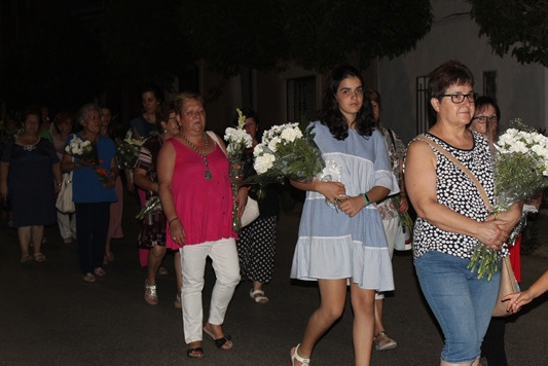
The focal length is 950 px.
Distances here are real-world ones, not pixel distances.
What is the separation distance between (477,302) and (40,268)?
789cm

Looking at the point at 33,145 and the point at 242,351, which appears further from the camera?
the point at 33,145

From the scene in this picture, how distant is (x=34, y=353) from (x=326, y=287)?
286 centimetres

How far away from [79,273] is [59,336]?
3275 millimetres

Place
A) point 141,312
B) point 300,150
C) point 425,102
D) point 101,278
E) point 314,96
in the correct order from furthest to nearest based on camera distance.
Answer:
point 314,96, point 425,102, point 101,278, point 141,312, point 300,150

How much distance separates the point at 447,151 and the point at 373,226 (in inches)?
49.7

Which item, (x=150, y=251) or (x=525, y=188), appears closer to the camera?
(x=525, y=188)

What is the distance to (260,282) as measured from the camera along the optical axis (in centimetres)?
966

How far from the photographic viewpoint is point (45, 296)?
10.1 metres

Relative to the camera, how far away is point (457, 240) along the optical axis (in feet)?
16.2

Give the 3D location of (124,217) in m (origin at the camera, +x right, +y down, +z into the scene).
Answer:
(-2.86, 0.66, 18.18)

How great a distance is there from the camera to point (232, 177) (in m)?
7.74

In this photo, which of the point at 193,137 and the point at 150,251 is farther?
the point at 150,251

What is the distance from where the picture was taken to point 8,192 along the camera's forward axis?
40.4 ft

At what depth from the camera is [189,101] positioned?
24.8 ft

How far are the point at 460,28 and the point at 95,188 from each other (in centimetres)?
1006

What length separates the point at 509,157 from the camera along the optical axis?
5.05m

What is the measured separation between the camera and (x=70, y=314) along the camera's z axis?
30.0 ft

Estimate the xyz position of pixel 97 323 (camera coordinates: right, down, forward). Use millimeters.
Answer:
(-1625, 1290, 8713)

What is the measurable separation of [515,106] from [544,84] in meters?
0.85

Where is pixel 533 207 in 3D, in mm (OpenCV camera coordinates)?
(1687, 157, 6123)

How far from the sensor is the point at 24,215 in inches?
475

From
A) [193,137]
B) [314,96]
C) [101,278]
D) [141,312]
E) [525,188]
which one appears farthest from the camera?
[314,96]
